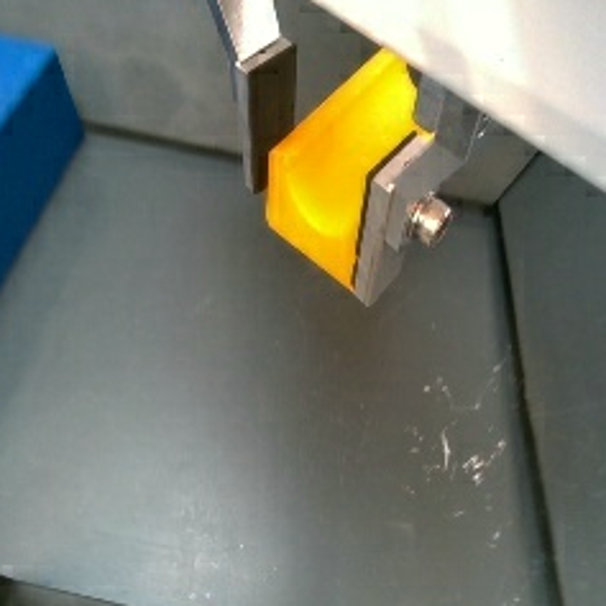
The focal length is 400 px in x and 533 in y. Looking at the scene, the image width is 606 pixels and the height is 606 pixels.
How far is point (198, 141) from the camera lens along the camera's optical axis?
0.273 meters

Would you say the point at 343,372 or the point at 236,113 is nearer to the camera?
the point at 343,372

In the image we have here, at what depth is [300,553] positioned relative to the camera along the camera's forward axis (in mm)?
173

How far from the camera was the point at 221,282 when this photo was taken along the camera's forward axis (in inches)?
9.20

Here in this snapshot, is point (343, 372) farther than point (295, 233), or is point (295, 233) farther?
point (343, 372)

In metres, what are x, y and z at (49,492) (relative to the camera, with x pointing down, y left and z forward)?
(0.064, 0.114, 0.175)

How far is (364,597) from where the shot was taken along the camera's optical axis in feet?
0.551

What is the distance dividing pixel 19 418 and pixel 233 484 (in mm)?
108

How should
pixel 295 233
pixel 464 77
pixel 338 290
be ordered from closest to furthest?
pixel 464 77 → pixel 295 233 → pixel 338 290

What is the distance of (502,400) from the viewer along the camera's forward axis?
0.703 feet

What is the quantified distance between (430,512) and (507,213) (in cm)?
15.6

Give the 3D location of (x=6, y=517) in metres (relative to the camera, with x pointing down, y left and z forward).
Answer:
(0.070, 0.129, 0.169)

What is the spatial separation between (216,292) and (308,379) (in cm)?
6.6

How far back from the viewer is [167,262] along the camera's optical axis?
9.33 inches

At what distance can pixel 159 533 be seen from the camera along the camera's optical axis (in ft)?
0.564

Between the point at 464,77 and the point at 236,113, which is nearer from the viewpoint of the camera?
the point at 464,77

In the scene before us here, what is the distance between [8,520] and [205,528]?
85mm

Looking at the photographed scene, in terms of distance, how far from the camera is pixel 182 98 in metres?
0.269

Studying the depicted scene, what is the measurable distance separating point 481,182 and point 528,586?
178mm

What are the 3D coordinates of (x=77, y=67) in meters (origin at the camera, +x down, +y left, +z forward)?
(-0.122, 0.156, 0.270)

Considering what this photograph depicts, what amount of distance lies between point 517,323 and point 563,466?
64 mm

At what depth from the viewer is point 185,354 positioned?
21.1 cm

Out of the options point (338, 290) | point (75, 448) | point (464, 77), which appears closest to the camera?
point (464, 77)
